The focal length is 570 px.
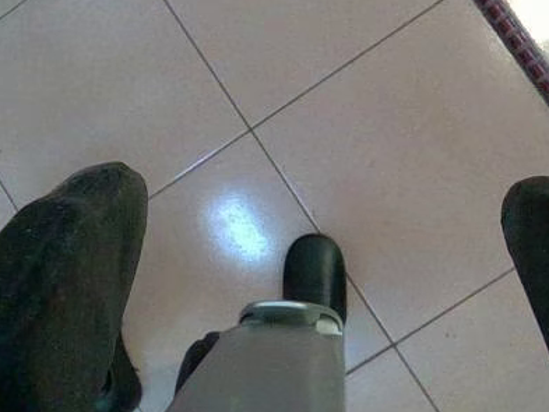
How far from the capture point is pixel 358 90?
2.057 feet

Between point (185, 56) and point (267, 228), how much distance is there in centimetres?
22.5

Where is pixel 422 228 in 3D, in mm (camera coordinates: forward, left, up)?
(622, -164, -24)

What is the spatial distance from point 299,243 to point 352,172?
100mm

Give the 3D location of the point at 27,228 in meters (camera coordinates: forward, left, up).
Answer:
(0.072, 0.031, -0.003)

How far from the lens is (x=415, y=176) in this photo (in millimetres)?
621

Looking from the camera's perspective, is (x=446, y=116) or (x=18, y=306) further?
(x=446, y=116)

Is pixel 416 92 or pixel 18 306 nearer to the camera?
pixel 18 306

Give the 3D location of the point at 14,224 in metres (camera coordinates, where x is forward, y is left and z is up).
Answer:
(0.072, 0.033, -0.002)

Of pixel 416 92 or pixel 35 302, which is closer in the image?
pixel 35 302

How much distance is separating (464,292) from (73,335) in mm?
599

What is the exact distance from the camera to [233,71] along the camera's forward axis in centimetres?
64.8

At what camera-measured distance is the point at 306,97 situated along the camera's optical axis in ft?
2.08

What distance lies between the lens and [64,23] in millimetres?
671

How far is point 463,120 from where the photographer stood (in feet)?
2.01

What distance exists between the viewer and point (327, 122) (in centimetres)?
63.4

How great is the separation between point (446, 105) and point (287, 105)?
0.588 ft

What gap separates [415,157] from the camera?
0.62m

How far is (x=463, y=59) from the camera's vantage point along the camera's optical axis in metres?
0.61

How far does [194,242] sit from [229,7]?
10.98 inches

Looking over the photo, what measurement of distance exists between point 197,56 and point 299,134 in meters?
0.15
